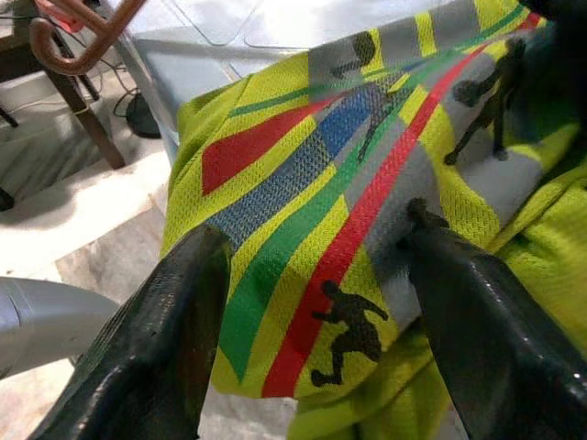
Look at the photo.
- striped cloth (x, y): 366,184
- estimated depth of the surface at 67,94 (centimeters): 92.5
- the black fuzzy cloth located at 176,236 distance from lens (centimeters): no black fuzzy cloth visible
